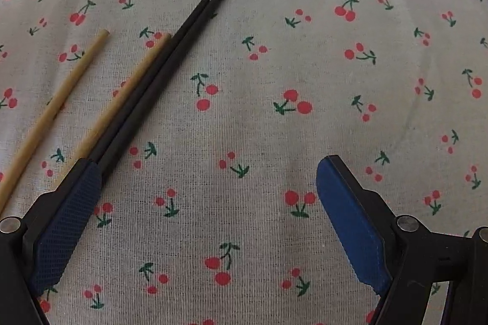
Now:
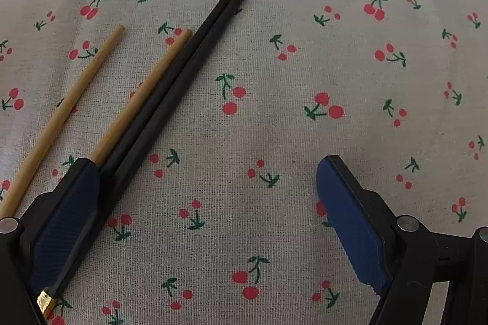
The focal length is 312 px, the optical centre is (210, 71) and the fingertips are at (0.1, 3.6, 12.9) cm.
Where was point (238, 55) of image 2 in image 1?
[212, 56]
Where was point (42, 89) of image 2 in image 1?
[34, 89]
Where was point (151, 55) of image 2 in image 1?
[132, 57]
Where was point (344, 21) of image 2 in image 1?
[315, 23]
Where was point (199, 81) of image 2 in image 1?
[176, 80]
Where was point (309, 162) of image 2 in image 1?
[278, 154]
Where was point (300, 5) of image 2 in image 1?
[273, 8]
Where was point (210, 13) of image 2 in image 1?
[187, 18]
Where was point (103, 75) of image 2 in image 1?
[88, 76]
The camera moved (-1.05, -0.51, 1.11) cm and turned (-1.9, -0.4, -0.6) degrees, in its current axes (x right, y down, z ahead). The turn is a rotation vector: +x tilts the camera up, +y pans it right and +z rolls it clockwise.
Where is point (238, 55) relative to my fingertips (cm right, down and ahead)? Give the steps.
In image 1: (212, 56)
Lens distortion: small
Without the rotation = (212, 56) rotated by (1.9, 0.4, 0.6) degrees = (214, 46)
Disparity in x = 214 - 238 = -24 px
Pixels from centre = 214 - 210 = 4 px
Depth = (focal length × move right - pixels from centre × move ahead) / disparity = (312 × (-1.05) - 4 × 1.11) / (-24) = (-327.6 - 4.44) / (-24) = -332.04 / (-24) = 13.8 cm
Right of the camera = (x - centre x) × depth / focal length = (238 - 210) × 13.8 / 312 = 1.2 cm
Down from the camera = (y - centre y) × depth / focal length = (55 - 71) × 13.8 / 312 = -0.7 cm
Offset = (right, down, depth) - fingertips = (1.2, -0.7, 13.8) - (0.1, 3.6, 12.9) = (1.1, -4.3, 0.9) cm
Between the fingers? no
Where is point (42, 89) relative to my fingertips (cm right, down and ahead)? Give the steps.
In image 1: (34, 89)
Lens distortion: noticeable, but triangulation still works here
Without the rotation = (34, 89) rotated by (1.9, 0.4, 0.6) degrees = (37, 77)
Disparity in y = 77 - 89 = -12 px
Pixels from centre = 77 - 71 = 6 px
Depth = (focal length × move down - pixels from centre × move ahead) / disparity = (312 × (-0.51) - 6 × 1.11) / (-12) = (-159.12 - 6.66) / (-12) = -165.78 / (-12) = 13.8 cm
Right of the camera ≈ -8.3 cm
Down from the camera ≈ 0.9 cm
Offset = (right, down, depth) - fingertips = (-8.3, 0.9, 13.8) - (0.1, 3.6, 12.9) = (-8.4, -2.7, 0.9) cm
Between the fingers? no
